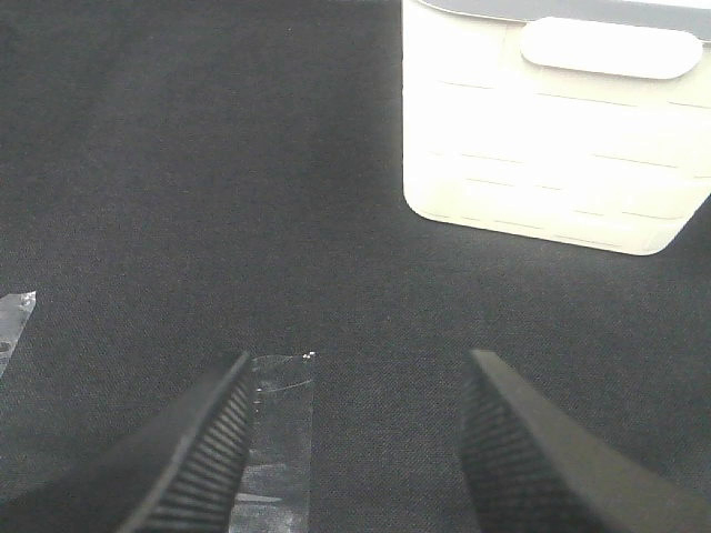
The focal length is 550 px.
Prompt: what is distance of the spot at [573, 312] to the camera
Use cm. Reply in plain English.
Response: It's about 41 centimetres away.

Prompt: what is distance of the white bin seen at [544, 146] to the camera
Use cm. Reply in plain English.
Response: It's about 38 centimetres away.

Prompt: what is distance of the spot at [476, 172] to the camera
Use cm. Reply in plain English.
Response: It's about 41 centimetres away.

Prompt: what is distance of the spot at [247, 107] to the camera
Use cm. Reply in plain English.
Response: It's about 57 centimetres away.

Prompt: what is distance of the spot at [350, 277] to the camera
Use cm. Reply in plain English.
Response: It's about 44 centimetres away.

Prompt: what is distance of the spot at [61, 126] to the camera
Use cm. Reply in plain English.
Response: It's about 55 centimetres away.

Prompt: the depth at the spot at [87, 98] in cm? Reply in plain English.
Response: The depth is 58 centimetres.

